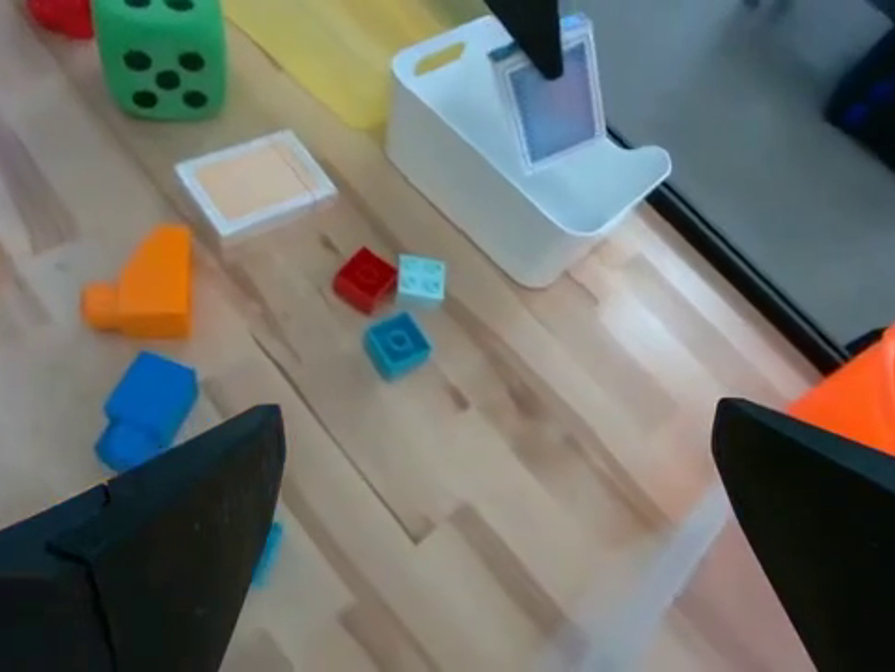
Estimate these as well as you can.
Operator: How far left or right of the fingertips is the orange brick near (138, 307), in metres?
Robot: 0.192 m to the left, approximately.
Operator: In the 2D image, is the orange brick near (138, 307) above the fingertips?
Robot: Yes.
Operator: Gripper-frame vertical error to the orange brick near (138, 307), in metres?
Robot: Move the gripper 0.052 m down.
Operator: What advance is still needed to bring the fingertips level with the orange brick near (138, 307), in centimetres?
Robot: Around 23.0 cm forward.
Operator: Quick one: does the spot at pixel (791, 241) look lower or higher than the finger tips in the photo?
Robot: In the photo, the spot at pixel (791, 241) appears higher than the finger tips.
